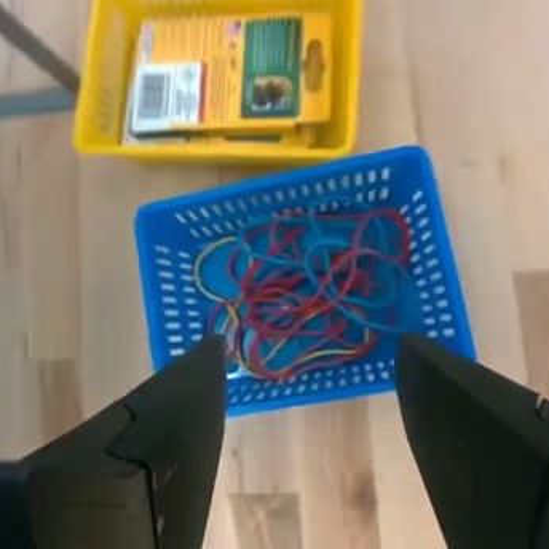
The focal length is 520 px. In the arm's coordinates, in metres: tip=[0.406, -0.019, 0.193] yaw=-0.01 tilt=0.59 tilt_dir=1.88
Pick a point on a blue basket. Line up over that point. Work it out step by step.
Blue basket: at (168, 319)
Spot straight below the gripper: (358, 368)
Error right in the picture ≈ -0.097 m
Error up in the picture ≈ 0.025 m
Picture right, in the arm's axes = (cos(yaw), sin(yaw)) = (cos(-0.01), sin(-0.01)) = (1.000, -0.010)
Picture up, in the arm's axes = (-sin(yaw), cos(yaw)) = (0.010, 1.000)
Move = error right × picture right + error up × picture up = -0.097 × (1.000, -0.010) + 0.025 × (0.010, 1.000) = (-0.097, 0.026) m
Goal = tip + move = (0.406, -0.019) + (-0.097, 0.026) = (0.309, 0.007) m
Length of the move = √((-0.097)² + 0.026²) = 0.100 m
Lined up to begin with (within 0.02 m)? 0.100 ≥ 0.02, so no
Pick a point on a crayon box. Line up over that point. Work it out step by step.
Crayon box: at (227, 75)
Spot straight below the gripper: (358, 368)
Error right in the picture ≈ -0.067 m
Error up in the picture ≈ 0.165 m
Picture right, in the arm's axes = (cos(yaw), sin(yaw)) = (cos(-0.01), sin(-0.01)) = (1.000, -0.010)
Picture up, in the arm's axes = (-sin(yaw), cos(yaw)) = (0.010, 1.000)
Move = error right × picture right + error up × picture up = -0.067 × (1.000, -0.010) + 0.165 × (0.010, 1.000) = (-0.065, 0.166) m
Goal = tip + move = (0.406, -0.019) + (-0.065, 0.166) = (0.341, 0.147) m
Length of the move = √((-0.065)² + 0.166²) = 0.178 m
Lined up to begin with (within 0.02 m)? 0.178 ≥ 0.02, so no
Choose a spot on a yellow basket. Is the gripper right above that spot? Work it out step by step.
Yellow basket: at (101, 85)
Spot straight below the gripper: (358, 368)
Error right in the picture ≈ -0.137 m
Error up in the picture ≈ 0.159 m
Picture right, in the arm's axes = (cos(yaw), sin(yaw)) = (cos(-0.01), sin(-0.01)) = (1.000, -0.010)
Picture up, in the arm's axes = (-sin(yaw), cos(yaw)) = (0.010, 1.000)
Move = error right × picture right + error up × picture up = -0.137 × (1.000, -0.010) + 0.159 × (0.010, 1.000) = (-0.135, 0.160) m
Goal = tip + move = (0.406, -0.019) + (-0.135, 0.160) = (0.271, 0.141) m
Length of the move = √((-0.135)² + 0.160²) = 0.209 m
Lined up (within 0.02 m)? 0.209 ≥ 0.02, so no
